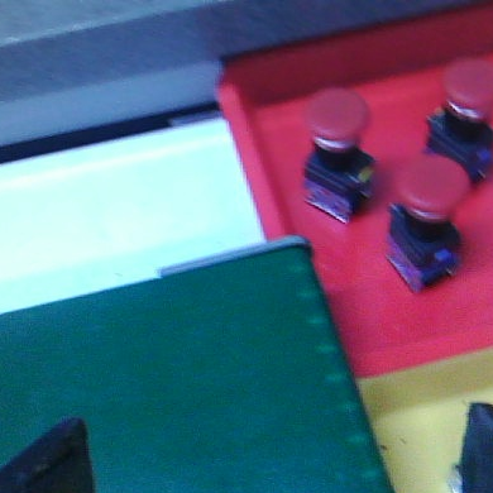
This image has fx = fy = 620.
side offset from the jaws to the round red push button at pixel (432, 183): Right by 0.079 m
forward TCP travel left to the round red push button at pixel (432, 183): 0.222 m
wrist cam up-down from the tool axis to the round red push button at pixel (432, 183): Up by 0.009 m
